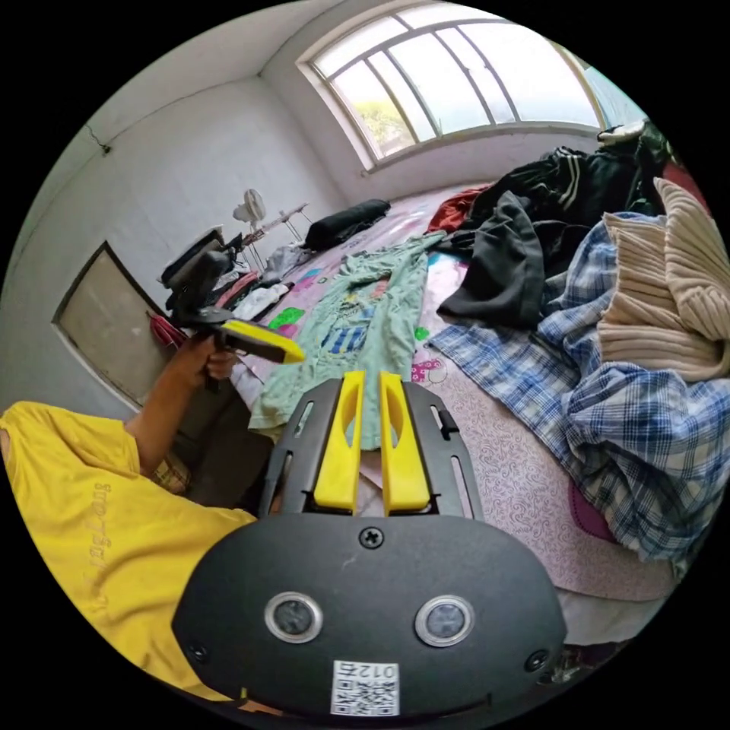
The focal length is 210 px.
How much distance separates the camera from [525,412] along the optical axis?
0.903 ft

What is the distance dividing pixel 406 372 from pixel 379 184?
3719 mm

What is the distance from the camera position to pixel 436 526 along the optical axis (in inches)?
1.83

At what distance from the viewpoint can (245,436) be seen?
7.535ft

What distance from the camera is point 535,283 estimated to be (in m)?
0.348

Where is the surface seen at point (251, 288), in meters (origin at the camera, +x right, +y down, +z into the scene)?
(-0.906, -0.675, 1.496)

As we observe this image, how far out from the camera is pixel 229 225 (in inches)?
85.01

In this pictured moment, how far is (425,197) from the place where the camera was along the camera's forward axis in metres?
1.961

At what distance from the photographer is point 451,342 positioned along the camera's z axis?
44.0cm

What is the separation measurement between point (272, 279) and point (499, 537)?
2.129 metres

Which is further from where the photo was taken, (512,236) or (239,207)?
(239,207)

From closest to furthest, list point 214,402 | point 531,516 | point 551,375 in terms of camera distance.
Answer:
point 531,516 → point 551,375 → point 214,402

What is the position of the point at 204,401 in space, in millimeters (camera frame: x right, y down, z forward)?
(-2372, 427, 2642)

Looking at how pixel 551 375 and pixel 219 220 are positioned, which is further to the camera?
pixel 219 220

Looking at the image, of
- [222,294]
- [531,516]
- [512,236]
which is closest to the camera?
[531,516]

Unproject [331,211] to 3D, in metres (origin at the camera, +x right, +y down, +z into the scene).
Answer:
(-0.567, -2.813, 3.076)

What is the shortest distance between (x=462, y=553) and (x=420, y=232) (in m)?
1.346

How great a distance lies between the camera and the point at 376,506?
0.952 feet

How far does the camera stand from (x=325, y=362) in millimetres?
569

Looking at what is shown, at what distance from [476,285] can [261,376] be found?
28.47 inches

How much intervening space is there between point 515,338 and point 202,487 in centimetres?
336.6

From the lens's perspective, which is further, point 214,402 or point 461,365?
point 214,402

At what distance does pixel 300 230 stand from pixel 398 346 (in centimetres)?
294.5
